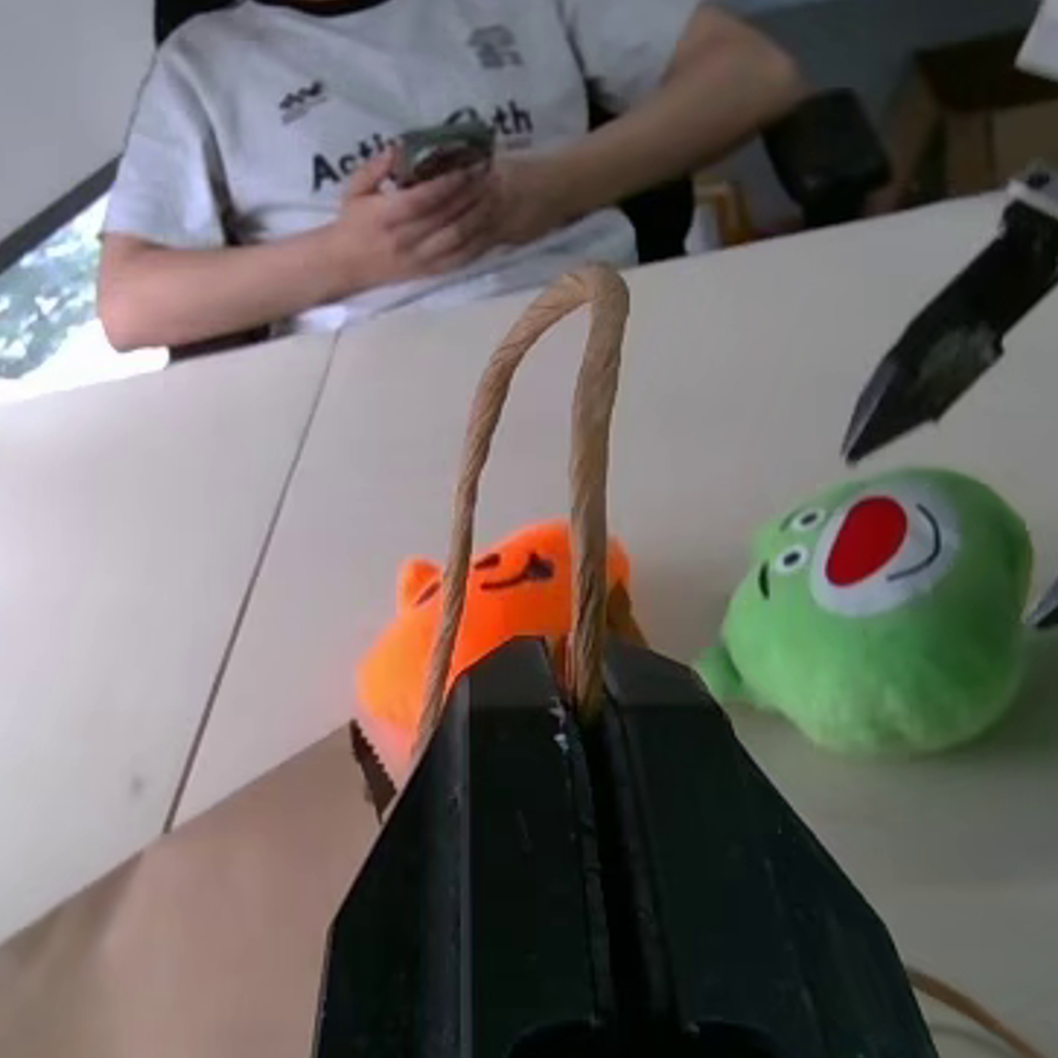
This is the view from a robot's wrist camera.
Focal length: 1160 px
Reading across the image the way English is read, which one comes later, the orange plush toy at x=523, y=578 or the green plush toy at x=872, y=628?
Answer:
the green plush toy
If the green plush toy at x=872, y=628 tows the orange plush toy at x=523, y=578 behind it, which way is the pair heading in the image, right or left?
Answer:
right
